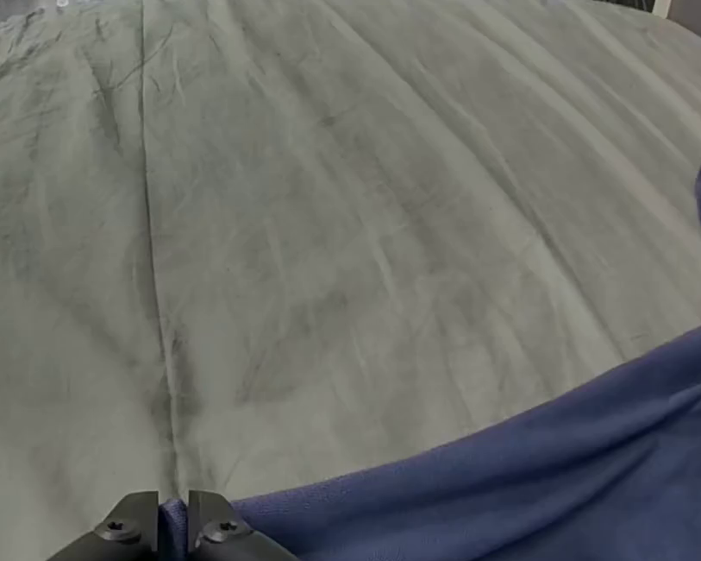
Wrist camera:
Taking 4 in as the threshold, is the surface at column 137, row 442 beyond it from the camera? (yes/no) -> Yes
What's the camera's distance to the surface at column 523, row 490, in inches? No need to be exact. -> About 7 in
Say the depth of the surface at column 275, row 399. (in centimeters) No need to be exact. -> About 19 cm
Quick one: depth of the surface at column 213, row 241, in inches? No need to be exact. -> About 9 in
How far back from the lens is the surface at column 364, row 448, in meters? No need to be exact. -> About 0.18 m
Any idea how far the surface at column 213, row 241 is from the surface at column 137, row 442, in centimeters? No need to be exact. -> About 11 cm
